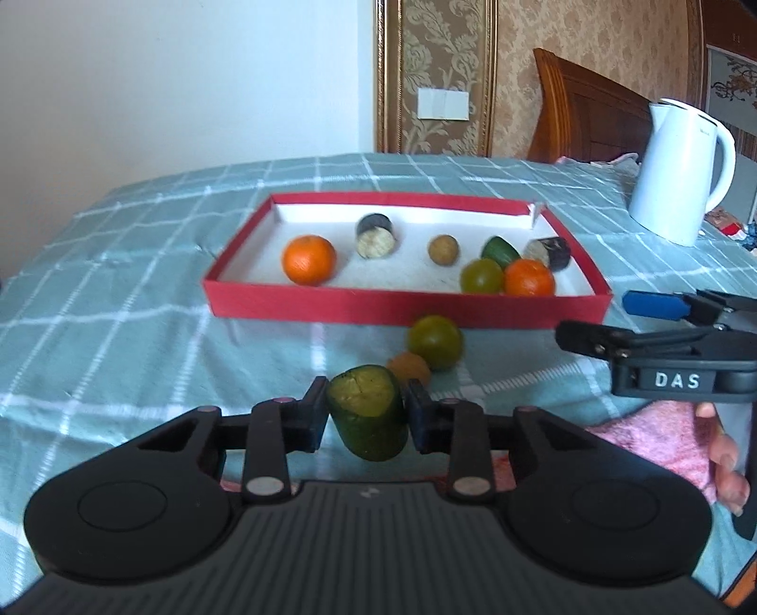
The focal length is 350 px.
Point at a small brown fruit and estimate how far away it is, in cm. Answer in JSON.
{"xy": [409, 368], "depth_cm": 19.2}
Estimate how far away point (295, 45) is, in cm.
71.4
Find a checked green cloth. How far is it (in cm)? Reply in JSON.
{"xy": [118, 284], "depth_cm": 29.6}
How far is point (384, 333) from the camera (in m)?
0.24
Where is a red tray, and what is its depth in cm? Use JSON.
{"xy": [407, 310], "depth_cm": 23.9}
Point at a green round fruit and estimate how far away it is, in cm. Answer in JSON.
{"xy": [434, 342], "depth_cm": 20.4}
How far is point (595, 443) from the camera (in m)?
0.07
